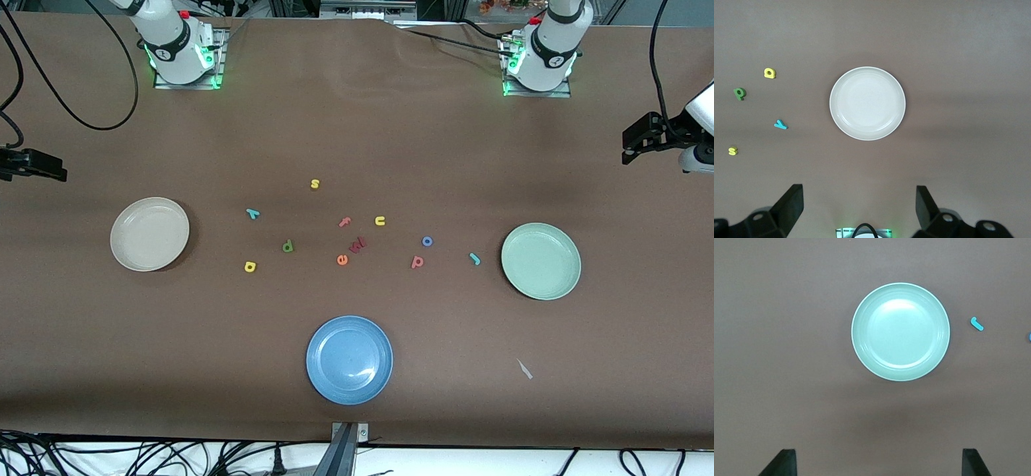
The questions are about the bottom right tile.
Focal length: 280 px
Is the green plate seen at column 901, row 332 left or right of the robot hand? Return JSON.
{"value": "right"}

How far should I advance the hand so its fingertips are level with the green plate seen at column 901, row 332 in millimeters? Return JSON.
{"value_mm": 424}

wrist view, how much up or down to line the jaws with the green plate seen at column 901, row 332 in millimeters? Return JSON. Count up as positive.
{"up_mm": 60}

